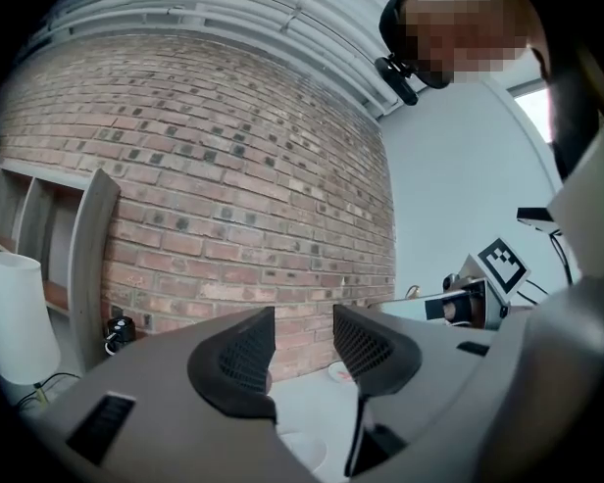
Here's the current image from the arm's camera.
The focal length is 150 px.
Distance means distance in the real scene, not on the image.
Query: Calculate the distance from the spot at pixel column 334, row 214 to the spot at pixel column 331, row 351.
Result: approximately 62.5 cm
Query: Please identify which of the spot at pixel column 350, row 276 and the spot at pixel column 370, row 228 is nearest the camera.
Result: the spot at pixel column 350, row 276
Query: What depth does the camera see the spot at pixel column 331, row 351 at?
Result: approximately 57.1 cm
